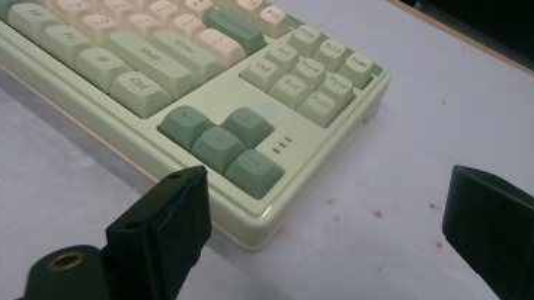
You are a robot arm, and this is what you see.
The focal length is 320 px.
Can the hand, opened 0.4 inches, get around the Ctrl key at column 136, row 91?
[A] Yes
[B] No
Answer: B
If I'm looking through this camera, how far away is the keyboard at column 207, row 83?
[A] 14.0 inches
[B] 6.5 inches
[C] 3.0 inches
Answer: B
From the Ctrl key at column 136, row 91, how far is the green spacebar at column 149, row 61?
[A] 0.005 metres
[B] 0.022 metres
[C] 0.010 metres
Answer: B
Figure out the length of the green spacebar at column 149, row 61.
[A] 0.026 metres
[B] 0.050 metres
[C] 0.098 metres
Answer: B
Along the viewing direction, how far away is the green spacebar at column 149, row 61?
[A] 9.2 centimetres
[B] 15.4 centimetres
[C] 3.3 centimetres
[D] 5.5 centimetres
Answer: B
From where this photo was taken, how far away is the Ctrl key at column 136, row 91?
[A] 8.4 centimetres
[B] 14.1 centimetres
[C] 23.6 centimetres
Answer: B
